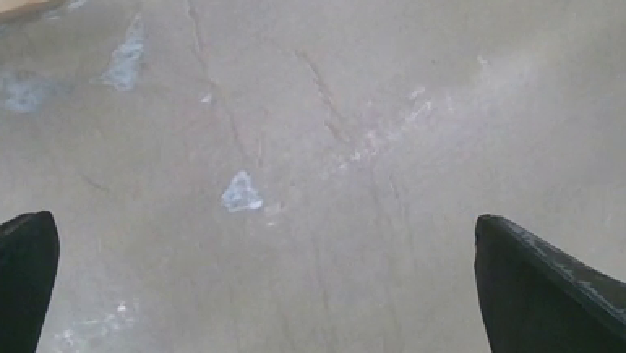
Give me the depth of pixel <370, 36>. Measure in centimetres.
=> 29.3 cm
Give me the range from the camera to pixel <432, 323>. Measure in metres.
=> 0.333 m
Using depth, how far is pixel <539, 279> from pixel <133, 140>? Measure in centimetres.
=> 19.2 cm
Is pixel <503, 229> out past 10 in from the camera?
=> no
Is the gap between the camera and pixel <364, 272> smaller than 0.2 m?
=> no
